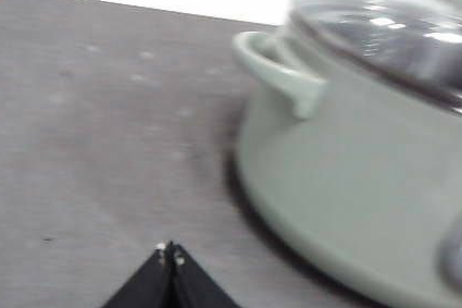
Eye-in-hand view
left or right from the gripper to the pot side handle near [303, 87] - right
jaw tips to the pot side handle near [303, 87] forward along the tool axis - 15 cm
